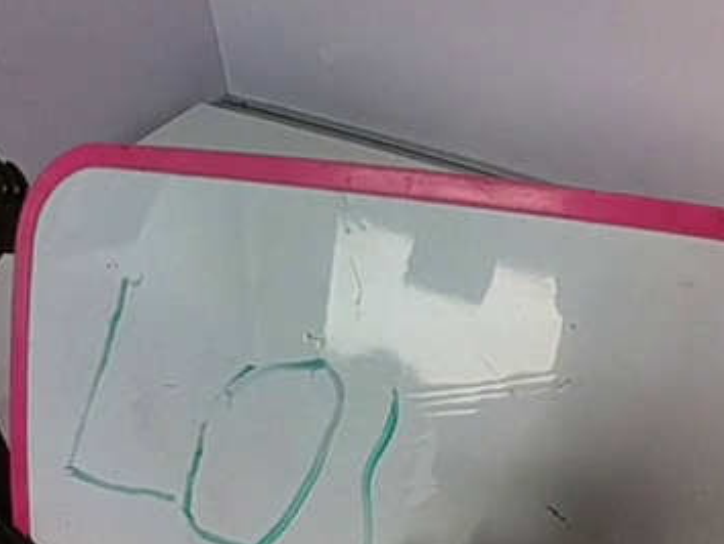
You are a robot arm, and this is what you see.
**Question:** Work out how far the spot at pixel column 213, row 358 is from the camera's viewpoint. Measure in centimeters. Reply in plain English.
**Answer:** 14.5 cm or so.

**Question:** Say the depth of the spot at pixel column 518, row 328. Measure in centimeters. Reply in plain English.
**Answer:** Approximately 12.3 cm.

**Question:** Is the separation between the spot at pixel column 696, row 1 and the camera under 90 cm? (yes/no)
**Answer:** yes

**Question:** As seen in the photo, which lies farther from the camera: the spot at pixel column 31, row 33 or the spot at pixel column 508, row 195? Reply in plain English.
**Answer:** the spot at pixel column 31, row 33

**Question:** If you stretched a string from the spot at pixel column 696, row 1 straight to the spot at pixel column 661, row 201, how long would it be? Measure in centimeters. Reply in plain English.
**Answer:** 39.0 cm or so.

**Question:** For this photo, is the spot at pixel column 307, row 410 or the spot at pixel column 661, row 201 closer to the camera? Reply in plain English.
**Answer:** The spot at pixel column 661, row 201 is closer to the camera.

**Question:** Estimate how far the spot at pixel column 213, row 358 lies from the spot at pixel column 31, row 33 in the physical scene. Measure in centimeters. Reply in plain English.
**Answer:** approx 55.3 cm

